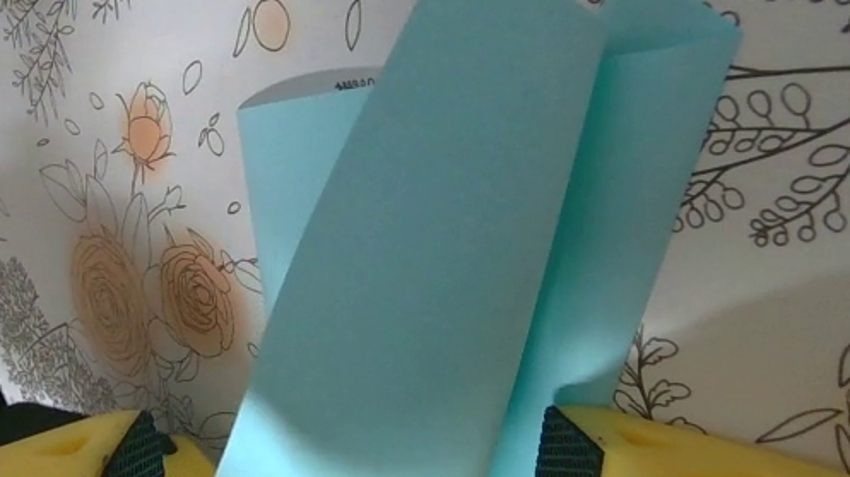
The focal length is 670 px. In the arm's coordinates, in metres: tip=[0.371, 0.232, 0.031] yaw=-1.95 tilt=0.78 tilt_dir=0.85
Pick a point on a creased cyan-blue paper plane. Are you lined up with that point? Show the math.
Creased cyan-blue paper plane: at (353, 471)
Where the gripper would land if it went straight down: (371, 427)
Error right in the picture ≈ -0.003 m
Error up in the picture ≈ -0.008 m
Picture right, in the arm's axes = (cos(yaw), sin(yaw)) = (cos(-1.95), sin(-1.95)) = (-0.370, -0.929)
Picture up, in the arm's axes = (-sin(yaw), cos(yaw)) = (0.929, -0.370)
Move = error right × picture right + error up × picture up = -0.003 × (-0.370, -0.929) + (-0.008) × (0.929, -0.370) = (-0.006, 0.006) m
Target = tip + move = (0.371, 0.232) + (-0.006, 0.006) = (0.365, 0.238) m
Length of the move = √((-0.006)² + 0.006²) = 0.008 m
Lined up (within 0.02 m)? 0.008 < 0.02, so yes
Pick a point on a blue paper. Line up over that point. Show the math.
Blue paper: at (672, 48)
Where the gripper would land if it went straight down: (371, 427)
Error right in the picture ≈ 0.033 m
Error up in the picture ≈ 0.053 m
Picture right, in the arm's axes = (cos(yaw), sin(yaw)) = (cos(-1.95), sin(-1.95)) = (-0.370, -0.929)
Picture up, in the arm's axes = (-sin(yaw), cos(yaw)) = (0.929, -0.370)
Move = error right × picture right + error up × picture up = 0.033 × (-0.370, -0.929) + 0.053 × (0.929, -0.370) = (0.037, -0.050) m
Target = tip + move = (0.371, 0.232) + (0.037, -0.050) = (0.408, 0.182) m
Length of the move = √(0.037² + (-0.050)²) = 0.062 m
Lined up before moving (within 0.02 m)? 0.062 ≥ 0.02, so no
